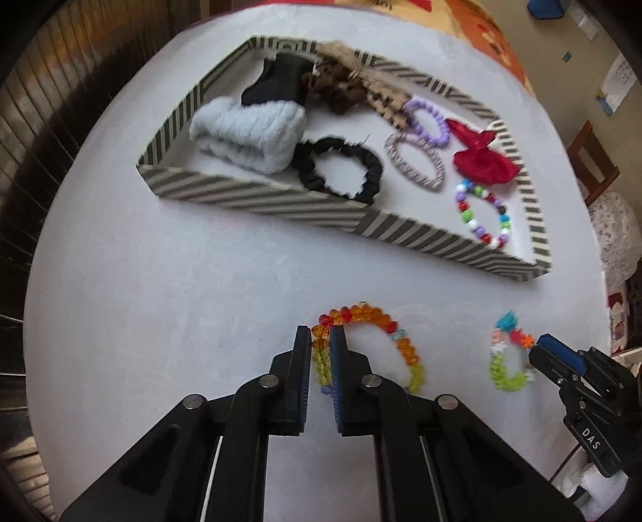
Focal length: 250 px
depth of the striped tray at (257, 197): 5.3 inches
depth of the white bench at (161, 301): 5.1 inches
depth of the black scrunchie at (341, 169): 7.0 inches
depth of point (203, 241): 5.7 inches
